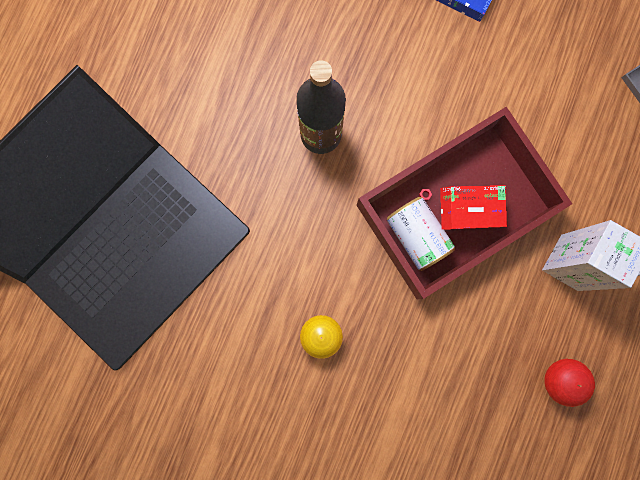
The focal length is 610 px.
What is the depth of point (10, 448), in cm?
106.4
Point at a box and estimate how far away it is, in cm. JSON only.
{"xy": [596, 258], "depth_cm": 90.7}
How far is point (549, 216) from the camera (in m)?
1.03
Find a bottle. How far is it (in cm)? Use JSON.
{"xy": [321, 109], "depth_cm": 90.6}
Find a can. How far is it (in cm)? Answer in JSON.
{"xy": [420, 233], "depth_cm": 102.7}
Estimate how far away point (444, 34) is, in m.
1.14
